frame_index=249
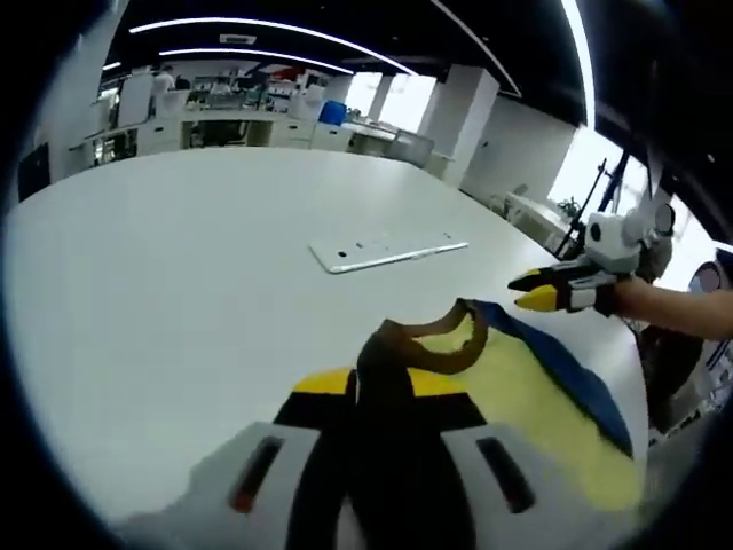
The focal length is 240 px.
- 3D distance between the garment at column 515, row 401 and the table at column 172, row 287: 0.339 m
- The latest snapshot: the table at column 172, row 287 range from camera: 0.165 m
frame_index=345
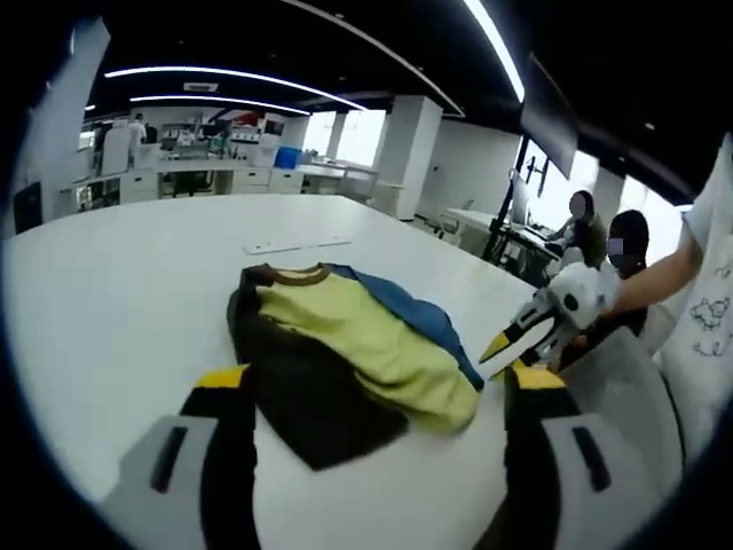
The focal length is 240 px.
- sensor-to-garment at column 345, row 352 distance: 0.252 m
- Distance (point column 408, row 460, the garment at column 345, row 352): 0.136 m
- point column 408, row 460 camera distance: 0.177 m
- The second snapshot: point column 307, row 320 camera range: 0.299 m
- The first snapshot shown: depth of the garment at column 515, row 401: 0.173 m
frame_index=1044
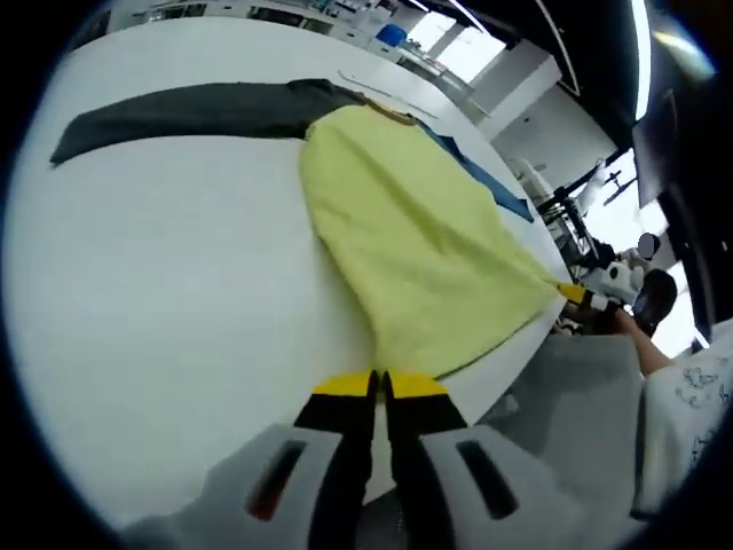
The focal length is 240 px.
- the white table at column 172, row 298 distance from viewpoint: 0.096 m
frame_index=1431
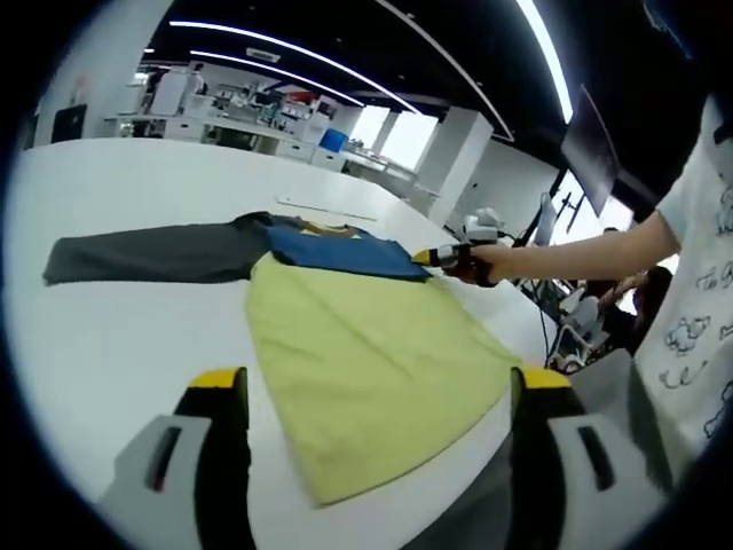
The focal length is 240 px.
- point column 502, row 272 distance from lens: 0.421 m
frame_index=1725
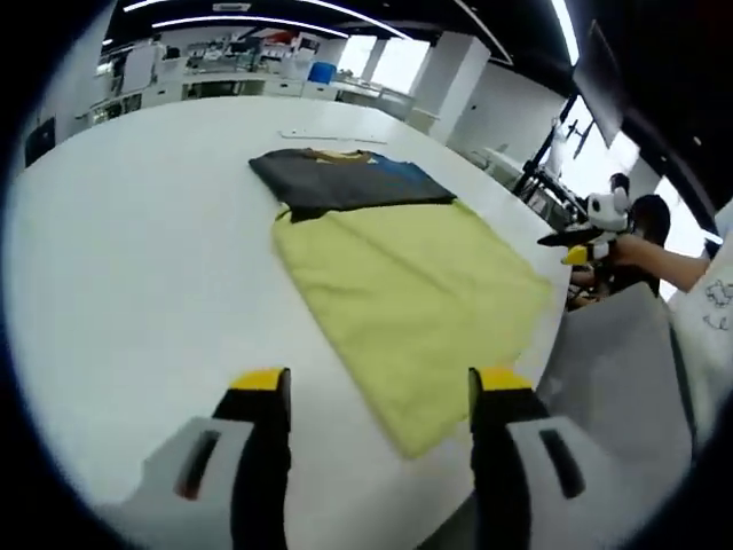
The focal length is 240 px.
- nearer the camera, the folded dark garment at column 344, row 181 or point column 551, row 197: The folded dark garment at column 344, row 181
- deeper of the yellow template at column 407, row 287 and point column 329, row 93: Point column 329, row 93
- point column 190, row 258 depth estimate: 0.164 m
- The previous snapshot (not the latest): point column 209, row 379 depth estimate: 0.079 m
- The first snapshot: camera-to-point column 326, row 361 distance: 0.171 m
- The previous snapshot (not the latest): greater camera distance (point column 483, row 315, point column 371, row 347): Point column 483, row 315
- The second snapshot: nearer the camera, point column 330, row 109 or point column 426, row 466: Point column 426, row 466
